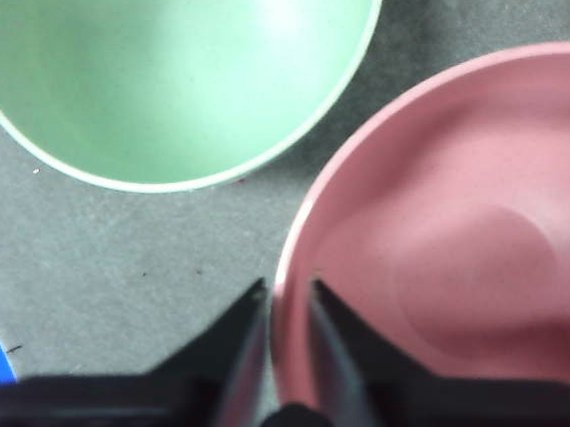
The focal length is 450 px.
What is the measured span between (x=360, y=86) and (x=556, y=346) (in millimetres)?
132

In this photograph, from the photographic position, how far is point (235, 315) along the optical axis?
10.4 centimetres

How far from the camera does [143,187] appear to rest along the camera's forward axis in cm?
13.6

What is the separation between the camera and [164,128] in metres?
0.19

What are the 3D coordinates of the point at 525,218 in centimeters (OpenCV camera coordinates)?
(9.6, 0.2, 17.9)

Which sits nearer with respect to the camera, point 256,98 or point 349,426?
point 349,426

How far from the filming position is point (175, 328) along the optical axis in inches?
8.50

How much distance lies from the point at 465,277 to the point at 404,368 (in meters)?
0.11

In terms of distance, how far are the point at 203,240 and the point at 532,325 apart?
0.14m

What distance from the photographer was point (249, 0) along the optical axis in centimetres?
20.2

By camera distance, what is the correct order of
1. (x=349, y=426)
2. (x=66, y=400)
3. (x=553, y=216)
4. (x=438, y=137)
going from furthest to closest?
1. (x=553, y=216)
2. (x=438, y=137)
3. (x=349, y=426)
4. (x=66, y=400)

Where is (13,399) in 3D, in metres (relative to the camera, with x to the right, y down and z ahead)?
(-0.033, 0.022, 0.055)

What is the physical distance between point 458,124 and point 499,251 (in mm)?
68

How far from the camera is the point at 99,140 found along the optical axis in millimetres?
167

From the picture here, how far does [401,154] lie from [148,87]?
119mm

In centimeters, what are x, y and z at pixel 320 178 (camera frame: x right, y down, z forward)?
(0.9, -0.9, 11.6)

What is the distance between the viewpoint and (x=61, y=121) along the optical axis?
0.523ft

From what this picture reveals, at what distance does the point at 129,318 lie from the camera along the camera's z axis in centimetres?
21.8

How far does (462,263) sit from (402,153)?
67 millimetres

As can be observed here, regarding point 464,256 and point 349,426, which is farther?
point 464,256

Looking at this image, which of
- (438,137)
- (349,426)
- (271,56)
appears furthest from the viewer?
(271,56)

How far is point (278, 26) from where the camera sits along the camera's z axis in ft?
0.65

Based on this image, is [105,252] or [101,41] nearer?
[101,41]
